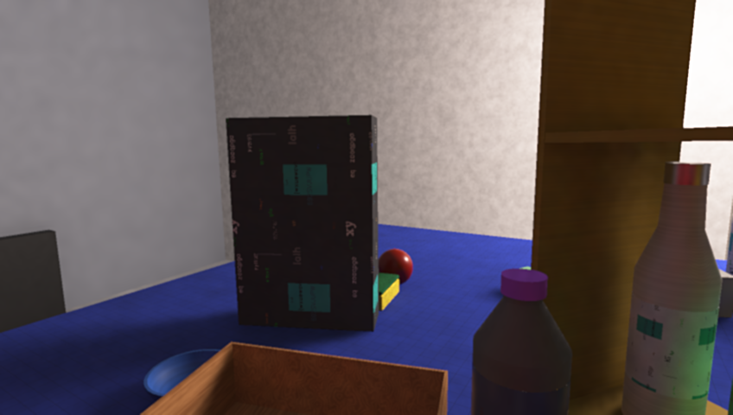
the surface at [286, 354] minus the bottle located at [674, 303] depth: 60 millimeters
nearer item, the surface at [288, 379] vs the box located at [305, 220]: the surface at [288, 379]
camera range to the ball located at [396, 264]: 724 millimeters
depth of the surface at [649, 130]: 264 millimeters
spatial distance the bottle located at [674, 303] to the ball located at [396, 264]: 440 millimeters
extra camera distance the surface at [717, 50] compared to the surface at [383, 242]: 949 millimeters
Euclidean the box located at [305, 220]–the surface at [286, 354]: 208 millimeters
